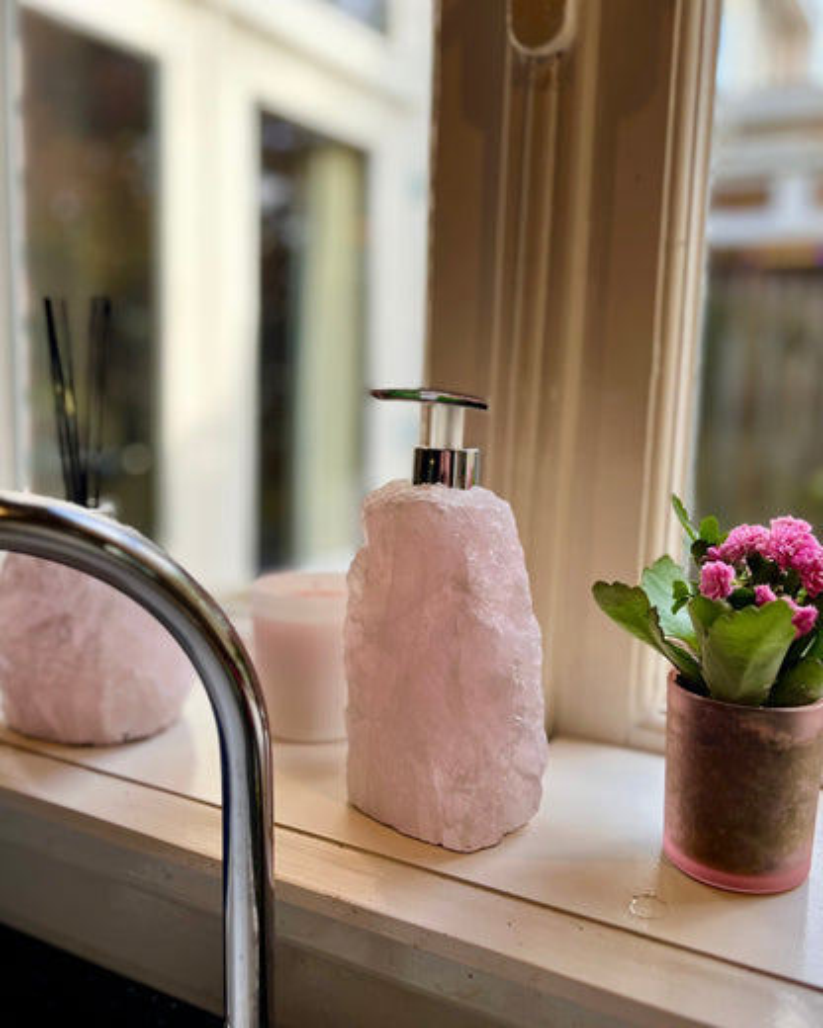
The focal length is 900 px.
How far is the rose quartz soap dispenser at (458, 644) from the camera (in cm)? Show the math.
Edges: (446, 488), (446, 849)
Actual span: about 21.6 cm
Span in the image = 849 - 488 = 361 px
Distance = focal length * actual span / span in the image = 900 * 21.6 / 361 = 53.9 cm
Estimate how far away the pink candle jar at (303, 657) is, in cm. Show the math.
Edges: (297, 572), (297, 743)
Actual span: about 12.9 cm
Span in the image = 743 - 572 = 171 px
Distance = focal length * actual span / span in the image = 900 * 12.9 / 171 = 67.9 cm
